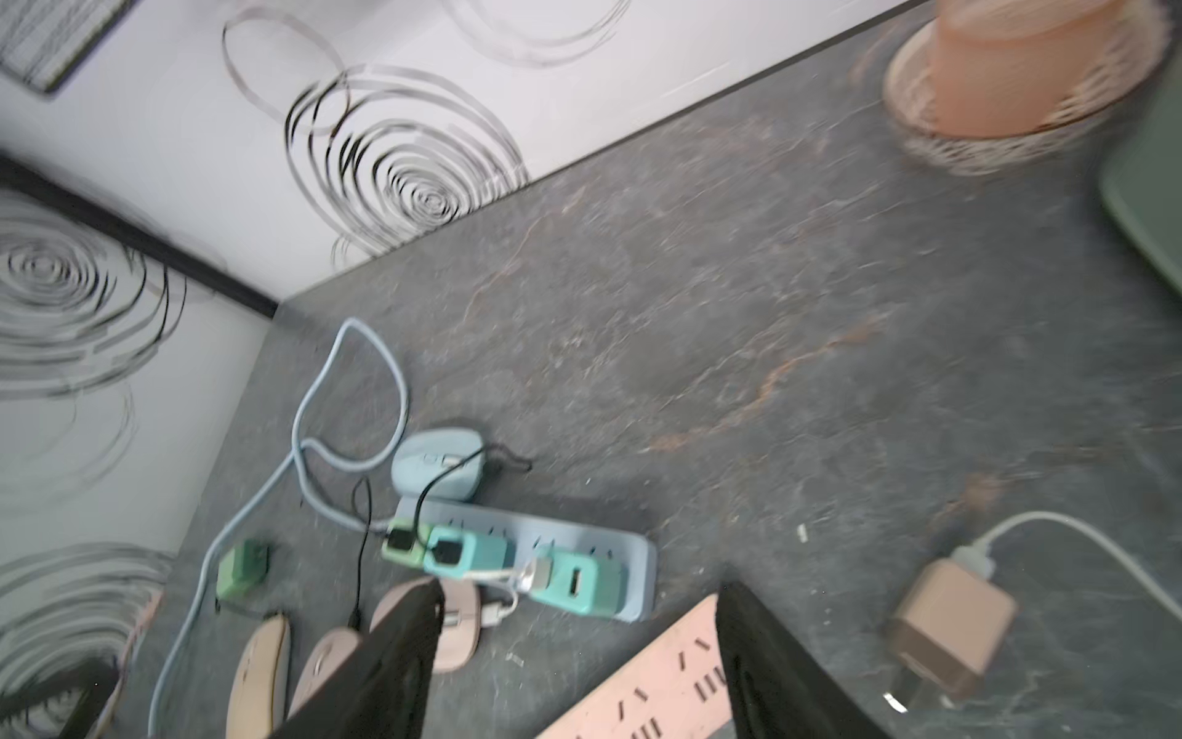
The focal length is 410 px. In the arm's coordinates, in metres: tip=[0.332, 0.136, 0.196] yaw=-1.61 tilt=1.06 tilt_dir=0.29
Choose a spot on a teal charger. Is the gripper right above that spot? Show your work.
Teal charger: pixel (462, 552)
Where the gripper would land: (743, 612)
Offset right in the image ~ -0.146 m
Offset up in the image ~ 0.028 m
Image right, in the arm's axes = (cos(yaw), sin(yaw)) = (cos(-1.61), sin(-1.61)) = (-0.039, -0.999)
Image up, in the arm's axes = (-sin(yaw), cos(yaw)) = (0.999, -0.039)
Move = offset right * image right + offset up * image up = -0.146 * (-0.039, -0.999) + 0.028 * (0.999, -0.039) = (0.034, 0.145) m
Goal = tip + move = (0.332, 0.136) + (0.034, 0.145) = (0.366, 0.281) m
Length of the move = sqrt(0.034**2 + 0.145**2) = 0.149 m
Lined up (within 0.02 m)? 0.149 >= 0.02, so no
